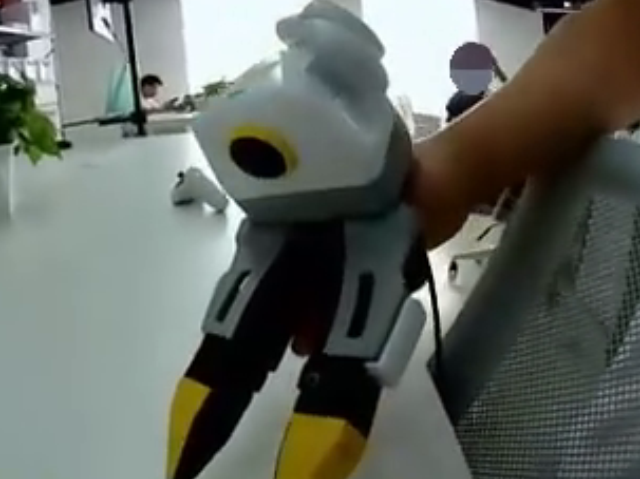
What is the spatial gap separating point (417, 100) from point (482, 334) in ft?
19.415

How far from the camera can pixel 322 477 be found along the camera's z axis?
13.4 cm

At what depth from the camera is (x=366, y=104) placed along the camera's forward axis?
168 millimetres

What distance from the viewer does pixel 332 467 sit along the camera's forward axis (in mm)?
136

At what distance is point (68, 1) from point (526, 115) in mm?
6301

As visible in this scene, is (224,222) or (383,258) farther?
(224,222)

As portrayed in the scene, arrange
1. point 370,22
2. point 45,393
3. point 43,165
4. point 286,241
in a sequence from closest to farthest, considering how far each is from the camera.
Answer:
1. point 286,241
2. point 45,393
3. point 43,165
4. point 370,22

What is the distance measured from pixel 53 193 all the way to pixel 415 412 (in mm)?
810

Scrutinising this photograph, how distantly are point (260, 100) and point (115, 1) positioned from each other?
2.166m

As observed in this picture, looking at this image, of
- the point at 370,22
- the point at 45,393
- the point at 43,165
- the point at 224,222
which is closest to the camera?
the point at 45,393

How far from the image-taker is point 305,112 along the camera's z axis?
0.153 meters

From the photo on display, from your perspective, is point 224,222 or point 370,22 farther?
point 370,22

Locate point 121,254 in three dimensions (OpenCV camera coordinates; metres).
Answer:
(-0.218, 0.014, 0.459)

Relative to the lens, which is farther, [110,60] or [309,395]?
[110,60]

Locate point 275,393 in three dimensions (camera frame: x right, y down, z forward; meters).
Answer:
(-0.024, 0.091, 0.254)

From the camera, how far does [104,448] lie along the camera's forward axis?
0.191 m

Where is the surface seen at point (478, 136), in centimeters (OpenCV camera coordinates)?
(9.5, -6.1, 24.4)

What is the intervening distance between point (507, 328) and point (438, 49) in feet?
20.395

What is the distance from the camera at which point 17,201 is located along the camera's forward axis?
73.0cm

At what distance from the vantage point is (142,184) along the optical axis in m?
0.827

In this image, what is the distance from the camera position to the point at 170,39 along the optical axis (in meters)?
5.120

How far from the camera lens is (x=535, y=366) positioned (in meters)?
0.232
